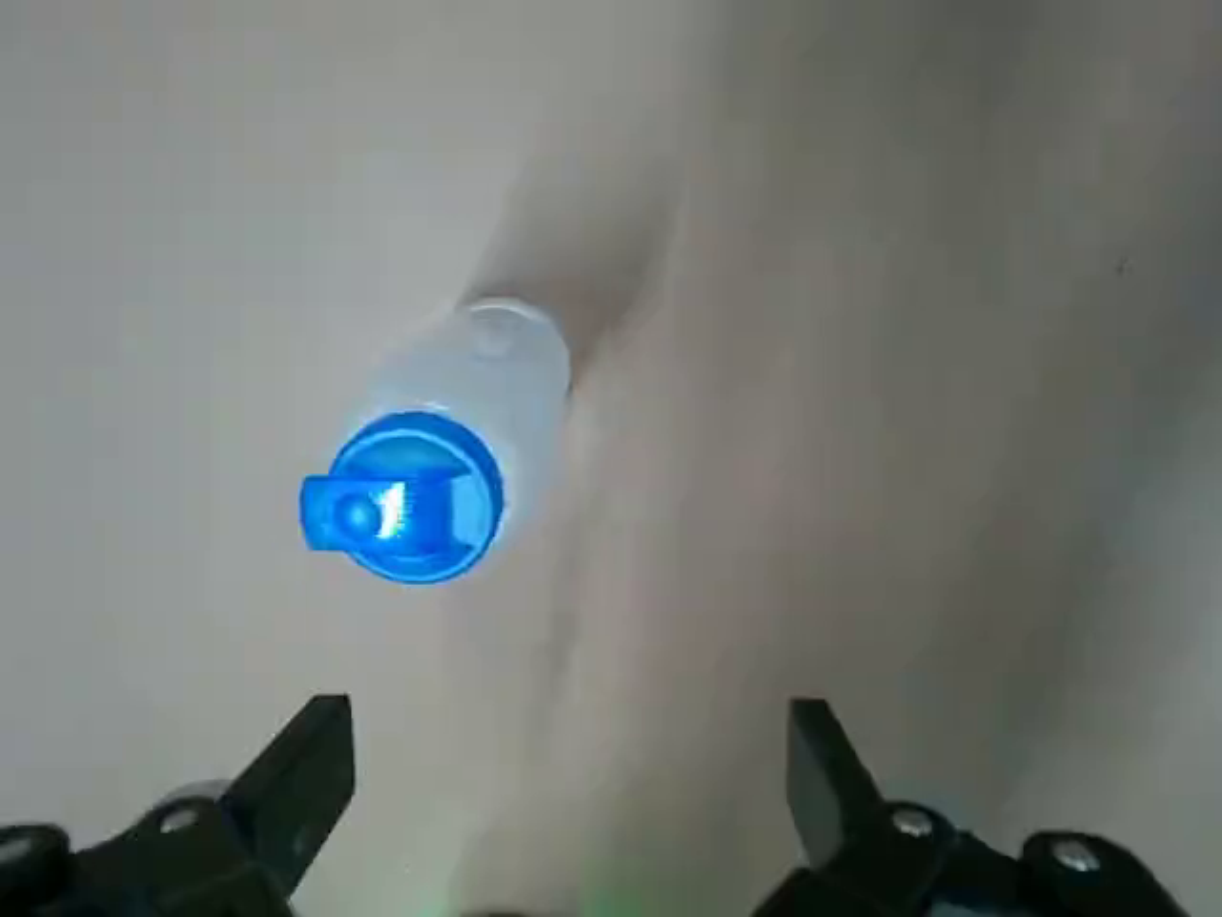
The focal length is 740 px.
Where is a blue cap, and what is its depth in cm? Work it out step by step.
Pixel: (409, 501)
Opposite edges: (332, 464), (498, 529)
Size in pixels = √((498 - 332)² + (529 - 464)²) = 178 px
Physical size ≈ 6.2 cm
Distance = focal length · physical size / size in pixels = 740 · 6.2 / 178 = 25.8 cm
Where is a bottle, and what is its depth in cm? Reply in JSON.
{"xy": [447, 463], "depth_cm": 25.8}
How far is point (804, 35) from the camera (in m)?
0.428
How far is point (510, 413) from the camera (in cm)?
30.9
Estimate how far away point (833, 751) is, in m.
0.117
